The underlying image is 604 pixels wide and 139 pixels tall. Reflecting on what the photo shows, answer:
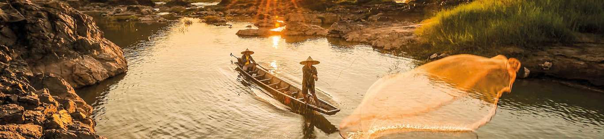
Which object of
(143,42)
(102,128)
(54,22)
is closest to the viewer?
(102,128)

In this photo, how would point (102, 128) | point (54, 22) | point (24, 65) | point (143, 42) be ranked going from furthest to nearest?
point (143, 42) > point (54, 22) > point (24, 65) > point (102, 128)

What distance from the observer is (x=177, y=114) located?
50.5ft

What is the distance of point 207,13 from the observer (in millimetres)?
70375

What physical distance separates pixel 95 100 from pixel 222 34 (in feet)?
86.2

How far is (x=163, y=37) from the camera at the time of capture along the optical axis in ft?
130

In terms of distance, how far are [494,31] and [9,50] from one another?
2894 centimetres

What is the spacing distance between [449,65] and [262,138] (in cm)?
1712

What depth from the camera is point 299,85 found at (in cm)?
1983

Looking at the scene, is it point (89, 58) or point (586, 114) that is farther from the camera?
point (89, 58)

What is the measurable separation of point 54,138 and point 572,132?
1778 centimetres

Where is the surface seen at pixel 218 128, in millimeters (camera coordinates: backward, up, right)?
(-13875, -2400, -3402)

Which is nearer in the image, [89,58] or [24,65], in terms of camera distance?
[24,65]

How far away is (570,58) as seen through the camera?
2081 cm

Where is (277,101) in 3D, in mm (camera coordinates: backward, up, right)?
(-16781, -1593, -1190)

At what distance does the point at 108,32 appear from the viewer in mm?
44375

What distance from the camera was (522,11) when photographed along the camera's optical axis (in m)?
24.4

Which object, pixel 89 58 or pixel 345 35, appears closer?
pixel 89 58

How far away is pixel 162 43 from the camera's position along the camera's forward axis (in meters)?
35.1

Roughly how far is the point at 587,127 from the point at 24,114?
19855 mm

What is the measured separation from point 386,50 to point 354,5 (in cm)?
4352

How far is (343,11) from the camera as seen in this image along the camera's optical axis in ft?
213

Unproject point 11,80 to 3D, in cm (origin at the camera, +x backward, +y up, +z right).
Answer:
(-1130, -37, -966)
